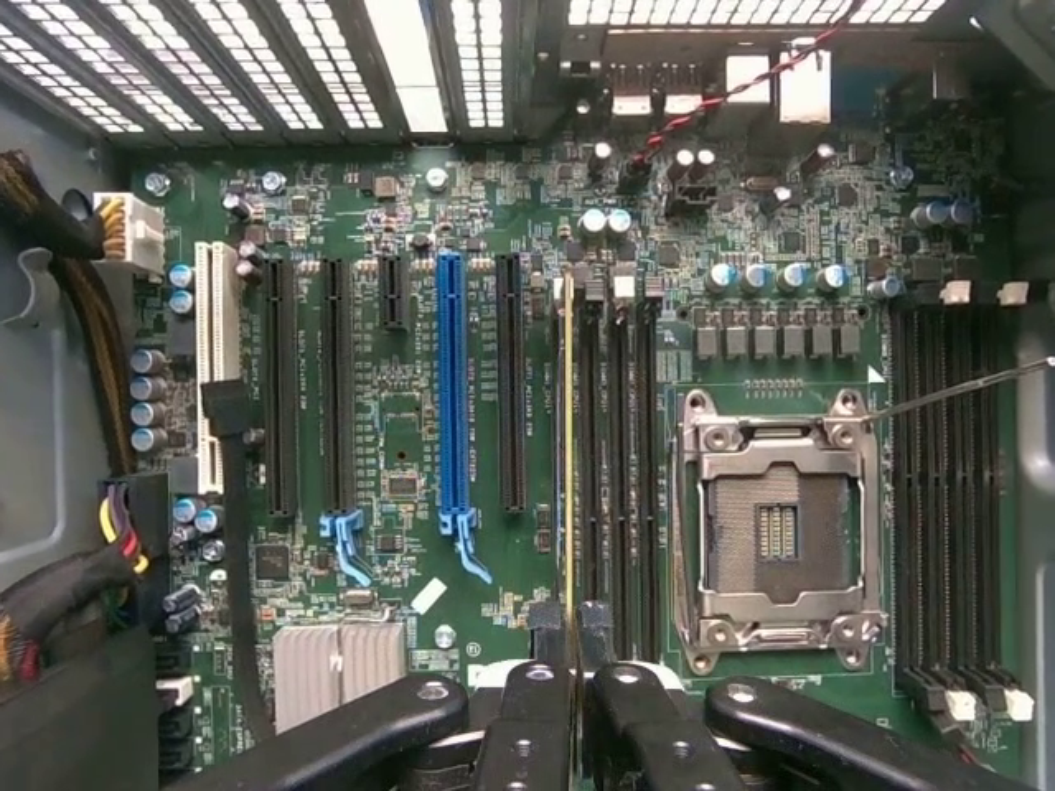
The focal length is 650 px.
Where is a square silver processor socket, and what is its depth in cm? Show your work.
Pixel: (775, 529)
Edge pixels: (776, 417), (781, 649)
Size in pixels = sqrt((781 - 776)**2 + (649 - 417)**2) = 232 px
Physical size ~ 8.4 cm
Depth = focal length * physical size / size in pixels = 650 * 8.4 / 232 = 23.5 cm
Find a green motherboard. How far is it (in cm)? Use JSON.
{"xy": [412, 412], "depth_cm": 23.6}
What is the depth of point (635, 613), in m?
0.234
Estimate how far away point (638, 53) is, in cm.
21.4
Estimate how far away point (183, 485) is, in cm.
23.0
